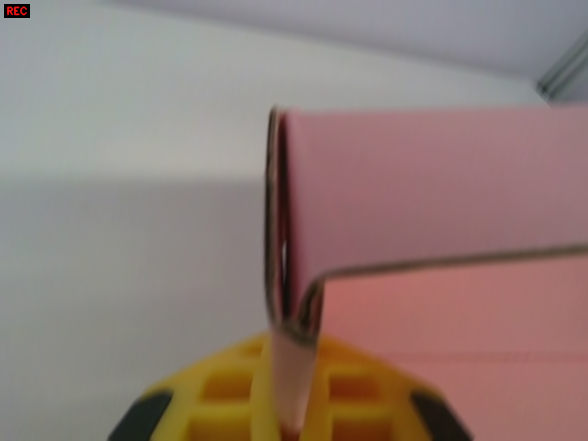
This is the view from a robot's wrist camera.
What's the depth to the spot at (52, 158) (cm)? 26.3cm.
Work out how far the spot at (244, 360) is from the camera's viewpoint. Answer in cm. 7.6cm.
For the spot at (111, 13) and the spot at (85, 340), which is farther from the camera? The spot at (111, 13).
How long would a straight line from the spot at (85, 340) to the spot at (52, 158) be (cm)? 14.3cm.
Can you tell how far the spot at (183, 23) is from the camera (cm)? 43.1cm.
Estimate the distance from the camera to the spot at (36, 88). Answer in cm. 29.8cm.
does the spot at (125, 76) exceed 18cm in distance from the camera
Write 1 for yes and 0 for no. 1
